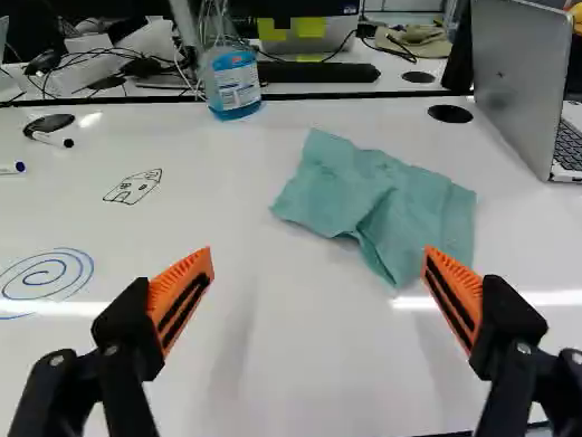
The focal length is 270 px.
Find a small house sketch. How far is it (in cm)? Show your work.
Location: (134, 186)
Opposite edges: (115, 203), (158, 168)
Apparent span = √((158 - 115)² + (203 - 168)²) = 55 px
Physical span ≈ 7.7 cm
Distance = focal length · physical span / apparent span = 270 · 7.7 / 55 = 37.8 cm
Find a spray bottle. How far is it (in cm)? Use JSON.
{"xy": [232, 84], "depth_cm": 50.6}
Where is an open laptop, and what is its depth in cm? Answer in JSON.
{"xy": [520, 79], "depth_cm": 38.5}
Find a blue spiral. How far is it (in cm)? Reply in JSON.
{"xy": [38, 282], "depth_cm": 26.5}
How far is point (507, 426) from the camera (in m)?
0.079
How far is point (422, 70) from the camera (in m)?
0.769
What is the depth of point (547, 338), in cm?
22.3
